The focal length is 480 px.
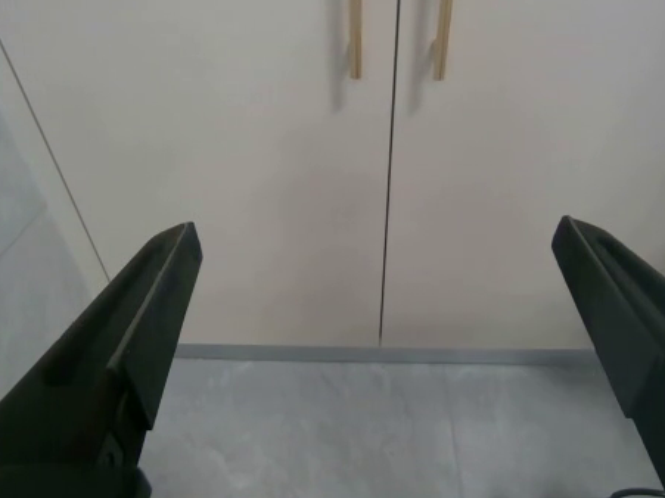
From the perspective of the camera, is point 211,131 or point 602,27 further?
point 211,131

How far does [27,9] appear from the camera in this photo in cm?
47.2

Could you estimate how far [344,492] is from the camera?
71.9 cm

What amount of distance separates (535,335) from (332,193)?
1.353 feet

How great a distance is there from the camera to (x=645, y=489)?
0.70 meters

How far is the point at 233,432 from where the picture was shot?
800 millimetres

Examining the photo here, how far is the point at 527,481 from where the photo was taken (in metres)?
0.72

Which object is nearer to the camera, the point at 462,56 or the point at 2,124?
the point at 462,56

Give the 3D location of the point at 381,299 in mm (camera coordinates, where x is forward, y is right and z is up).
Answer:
(714, 73, -77)

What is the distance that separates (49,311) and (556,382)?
0.82 metres

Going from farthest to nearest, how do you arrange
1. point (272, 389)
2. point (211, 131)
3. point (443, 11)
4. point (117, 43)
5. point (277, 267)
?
point (272, 389), point (277, 267), point (211, 131), point (117, 43), point (443, 11)

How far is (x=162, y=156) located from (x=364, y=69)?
0.847 ft

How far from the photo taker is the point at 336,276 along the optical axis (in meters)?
0.69

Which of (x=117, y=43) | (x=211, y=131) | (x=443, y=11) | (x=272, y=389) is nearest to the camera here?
(x=443, y=11)

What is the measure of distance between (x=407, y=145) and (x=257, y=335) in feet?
1.33

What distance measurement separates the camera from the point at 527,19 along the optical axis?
450 mm

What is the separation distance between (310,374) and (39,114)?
1.916 ft

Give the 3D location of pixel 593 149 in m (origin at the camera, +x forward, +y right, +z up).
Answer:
(0.534, 0.297, 0.113)

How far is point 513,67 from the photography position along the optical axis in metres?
0.48

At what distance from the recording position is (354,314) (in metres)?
0.74

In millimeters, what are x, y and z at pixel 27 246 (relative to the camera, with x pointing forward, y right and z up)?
(589, -375, 2)

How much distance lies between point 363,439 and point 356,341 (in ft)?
0.54

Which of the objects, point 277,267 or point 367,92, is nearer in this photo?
point 367,92
